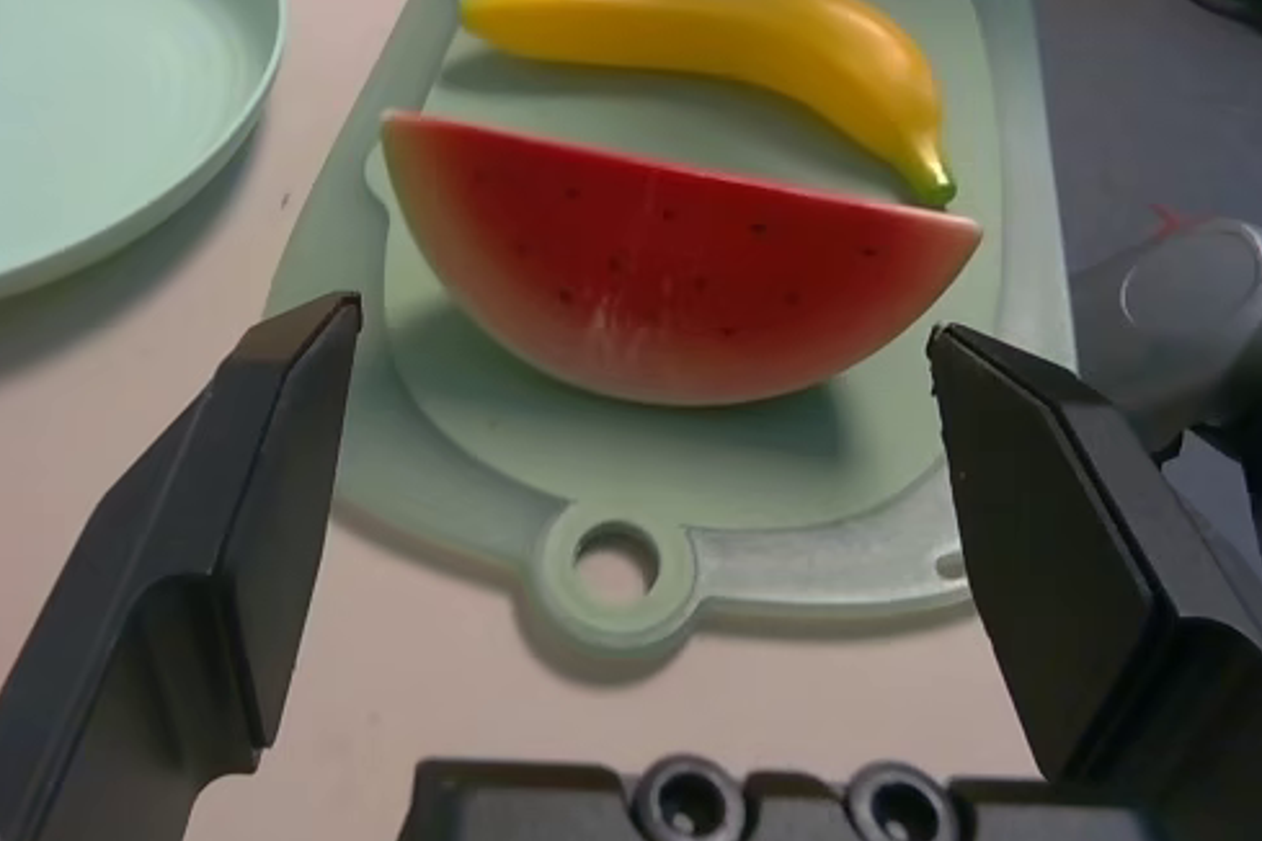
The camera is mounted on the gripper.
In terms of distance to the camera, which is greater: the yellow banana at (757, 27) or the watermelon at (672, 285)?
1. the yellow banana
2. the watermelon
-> 1. the yellow banana
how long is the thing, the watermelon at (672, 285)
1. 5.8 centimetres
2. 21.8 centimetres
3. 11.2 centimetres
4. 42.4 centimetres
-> 3. 11.2 centimetres
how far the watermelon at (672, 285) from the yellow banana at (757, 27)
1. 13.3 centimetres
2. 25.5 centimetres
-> 1. 13.3 centimetres
